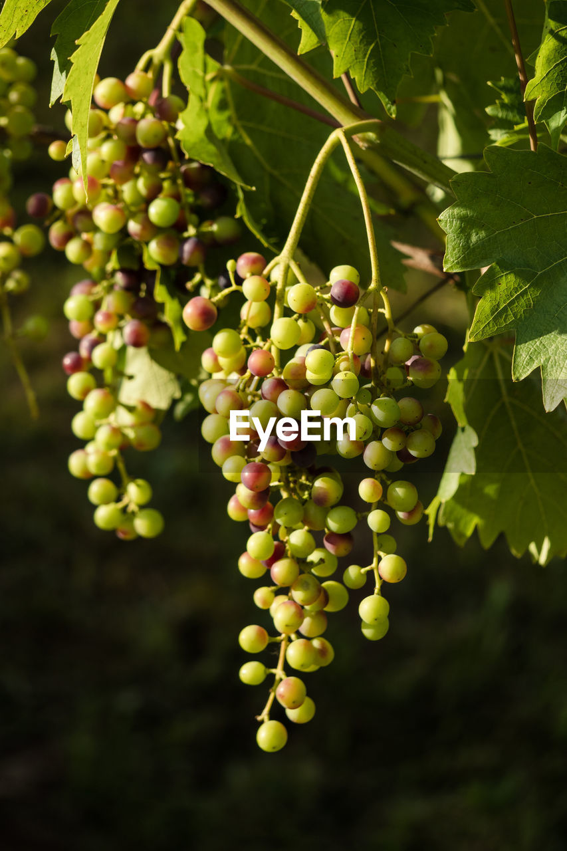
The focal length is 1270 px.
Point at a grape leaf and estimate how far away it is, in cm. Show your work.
Location: (203, 105)
Endpoints: (189, 18), (216, 169)
Size in pixels = √((216 - 189)² + (169 - 18)²) = 153 px
True size ≈ 7.4 cm
Distance from the camera = focal length · true size / size in pixels = 1270 · 7.4 / 153 = 61.4 cm
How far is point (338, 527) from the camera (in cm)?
54.2
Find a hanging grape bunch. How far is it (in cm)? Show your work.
Location: (294, 471)
Endpoints: (281, 747), (340, 139)
Size in pixels = √((340 - 281)² + (747 - 139)²) = 611 px
True size ≈ 26.1 cm
Distance from the camera = focal length · true size / size in pixels = 1270 · 26.1 / 611 = 54.3 cm
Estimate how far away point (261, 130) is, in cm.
65.2
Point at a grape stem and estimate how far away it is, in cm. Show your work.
Location: (276, 678)
Endpoints: (264, 720), (287, 635)
Size in pixels = √((287 - 264)² + (720 - 635)²) = 88 px
True size ≈ 3.9 cm
Distance from the camera = focal length · true size / size in pixels = 1270 · 3.9 / 88 = 56.3 cm
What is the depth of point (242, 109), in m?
0.65
